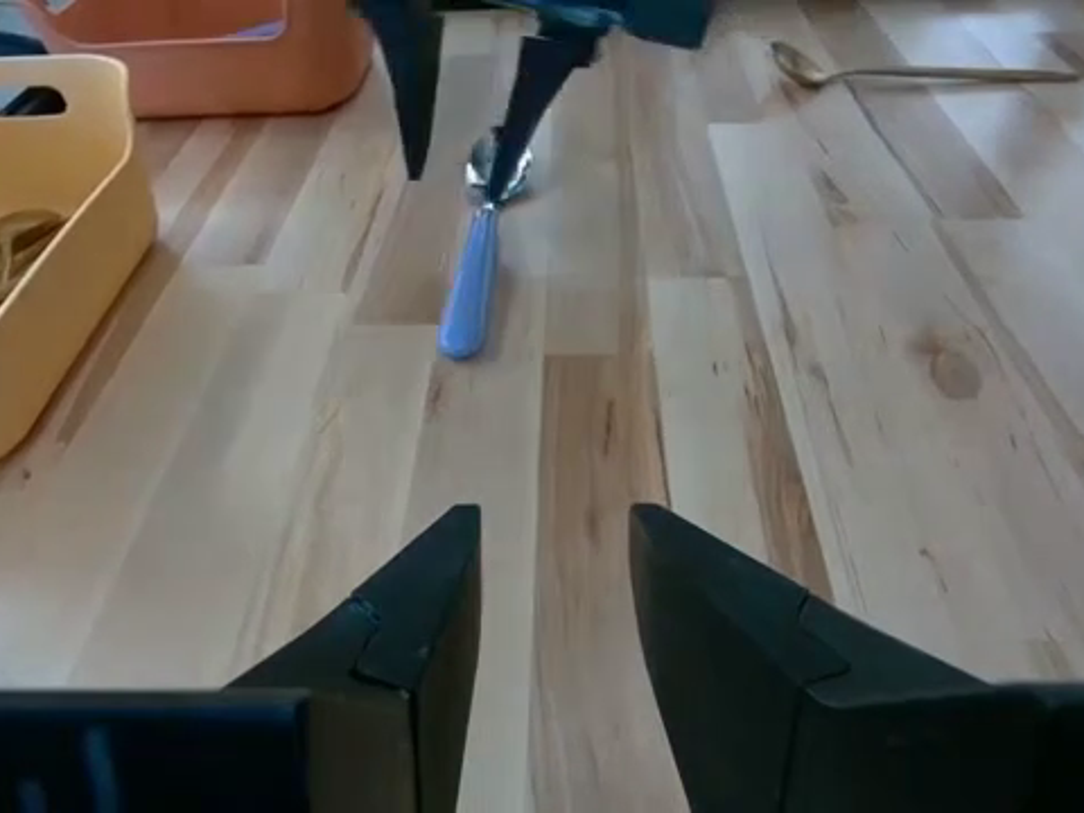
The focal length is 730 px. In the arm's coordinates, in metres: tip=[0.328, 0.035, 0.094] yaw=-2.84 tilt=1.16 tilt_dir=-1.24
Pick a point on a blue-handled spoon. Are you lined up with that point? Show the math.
Blue-handled spoon: pixel (473, 285)
Spot straight below the gripper: (568, 794)
Gap right in the picture ≈ -0.027 m
Gap up in the picture ≈ 0.200 m
Picture right, in the arm's axes = (cos(yaw), sin(yaw)) = (cos(-2.84), sin(-2.84)) = (-0.955, -0.297)
Picture up, in the arm's axes = (-sin(yaw), cos(yaw)) = (0.297, -0.955)
Move = gap right · picture right + gap up · picture up = -0.027 · (-0.955, -0.297) + 0.200 · (0.297, -0.955) = (0.085, -0.183) m
New position = tip + move = (0.328, 0.035) + (0.085, -0.183) = (0.413, -0.148) m
Distance to move = √(0.085² + (-0.183)²) = 0.202 m
Lined up (within 0.02 m)? 0.202 ≥ 0.02, so no
